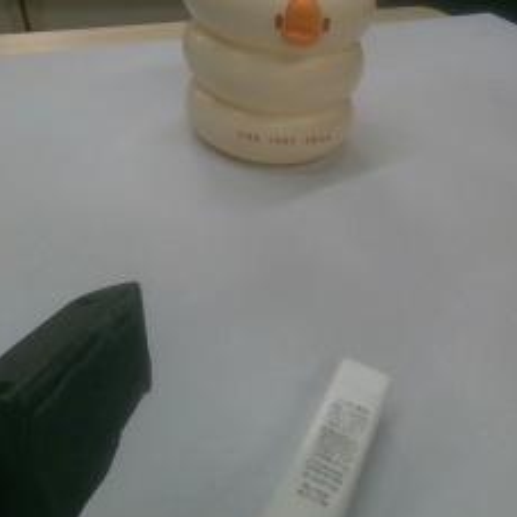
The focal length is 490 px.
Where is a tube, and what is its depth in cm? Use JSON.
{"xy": [327, 452], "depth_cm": 15.8}
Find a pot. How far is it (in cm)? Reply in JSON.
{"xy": [275, 96], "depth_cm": 25.2}
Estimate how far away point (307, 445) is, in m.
0.16
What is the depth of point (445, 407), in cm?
18.6
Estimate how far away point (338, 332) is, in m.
0.21
